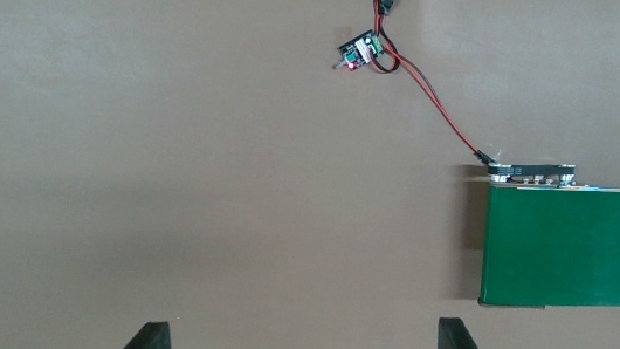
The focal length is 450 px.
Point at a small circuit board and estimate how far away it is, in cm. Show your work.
Position in the image: (357, 53)
Opposite edges: (335, 65), (378, 41)
Size in pixels = √((378 - 335)² + (65 - 41)²) = 49 px
Actual size ≈ 6.3 cm
Depth = focal length · actual size / size in pixels = 450 · 6.3 / 49 = 57.9 cm
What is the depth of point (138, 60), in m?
0.580
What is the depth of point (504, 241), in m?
0.557
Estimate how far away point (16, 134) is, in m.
0.583
